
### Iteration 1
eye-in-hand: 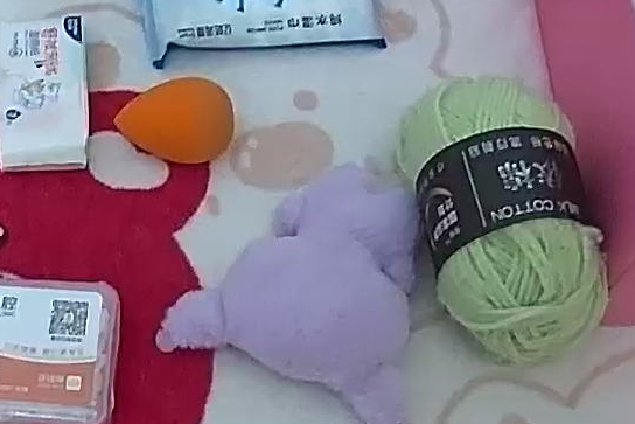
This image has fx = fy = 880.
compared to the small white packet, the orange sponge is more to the right in this shot.

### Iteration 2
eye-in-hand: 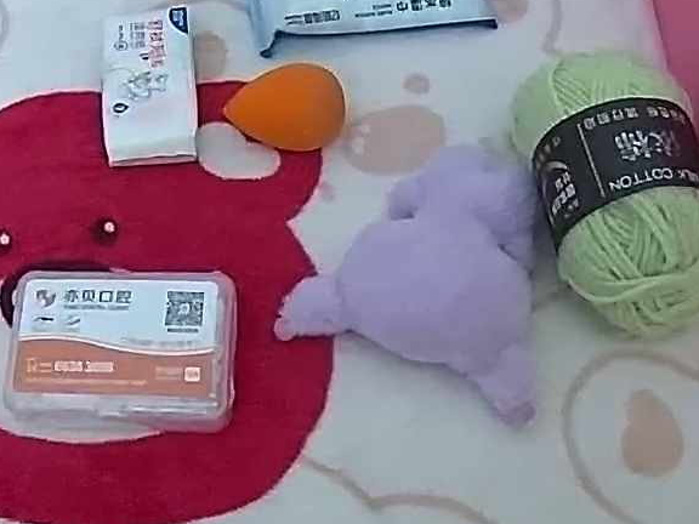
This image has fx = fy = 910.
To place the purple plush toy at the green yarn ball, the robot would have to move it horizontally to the right in the image.
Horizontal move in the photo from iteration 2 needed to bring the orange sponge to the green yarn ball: right.
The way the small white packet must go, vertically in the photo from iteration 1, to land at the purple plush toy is down.
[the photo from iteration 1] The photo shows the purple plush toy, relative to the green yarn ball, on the left.
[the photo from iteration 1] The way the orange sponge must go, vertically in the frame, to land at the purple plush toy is down.
